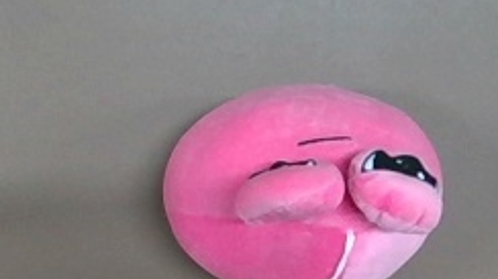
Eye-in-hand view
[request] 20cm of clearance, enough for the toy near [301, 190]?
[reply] Yes.
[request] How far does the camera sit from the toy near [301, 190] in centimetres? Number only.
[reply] 42
